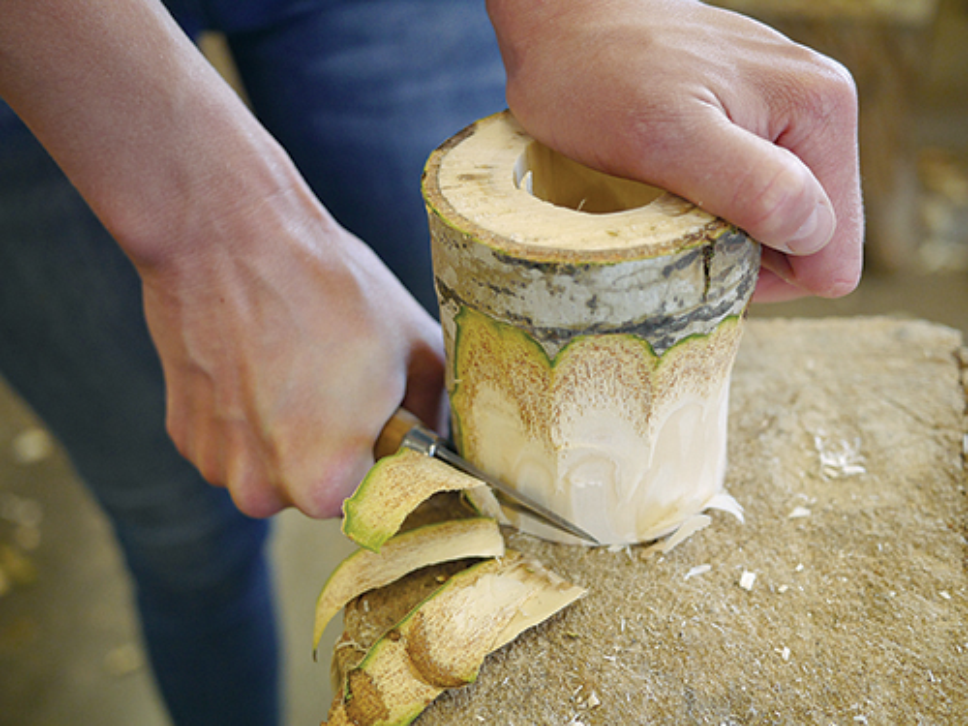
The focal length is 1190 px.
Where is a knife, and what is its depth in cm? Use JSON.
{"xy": [442, 452], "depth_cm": 36.0}
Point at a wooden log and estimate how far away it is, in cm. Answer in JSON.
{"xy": [583, 333], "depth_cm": 31.5}
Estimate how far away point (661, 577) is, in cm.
36.1
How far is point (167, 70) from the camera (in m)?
0.339
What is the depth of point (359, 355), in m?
0.366
